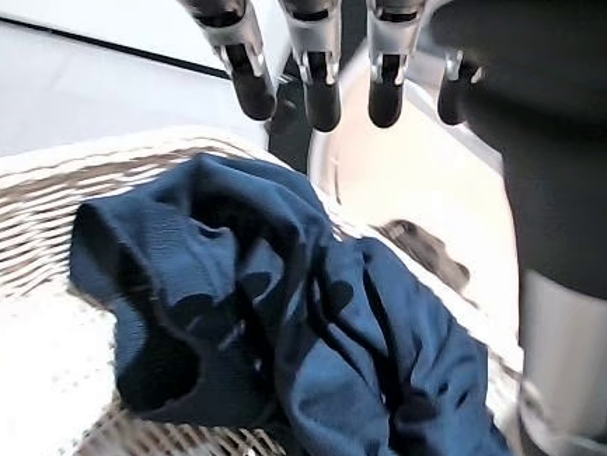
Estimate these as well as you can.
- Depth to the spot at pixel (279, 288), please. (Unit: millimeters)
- approximately 232 millimeters
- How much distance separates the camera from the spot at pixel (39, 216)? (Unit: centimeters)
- approximately 23.6 centimeters
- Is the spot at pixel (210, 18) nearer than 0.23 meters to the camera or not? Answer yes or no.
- yes
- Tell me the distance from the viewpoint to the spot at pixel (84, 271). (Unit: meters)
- approximately 0.250 meters
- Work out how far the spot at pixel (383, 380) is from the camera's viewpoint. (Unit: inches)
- approximately 8.7 inches
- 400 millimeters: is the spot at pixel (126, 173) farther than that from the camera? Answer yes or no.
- no
